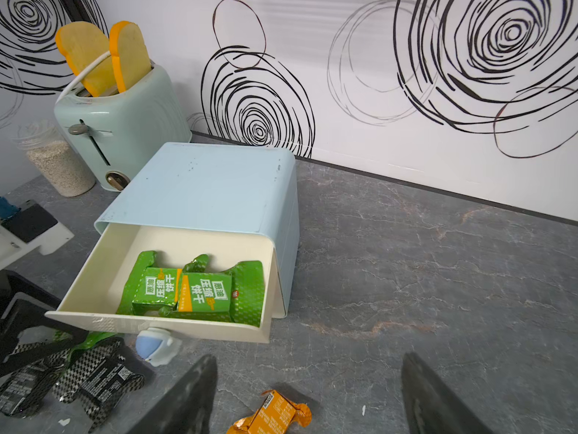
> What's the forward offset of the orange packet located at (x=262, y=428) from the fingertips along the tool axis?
Estimated 0.071 meters.
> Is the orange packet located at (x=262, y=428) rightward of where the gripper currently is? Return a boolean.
False
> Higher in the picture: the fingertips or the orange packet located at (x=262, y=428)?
The fingertips are higher in the picture.
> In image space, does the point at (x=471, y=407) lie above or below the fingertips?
In the camera image, the point at (x=471, y=407) is below the fingertips.
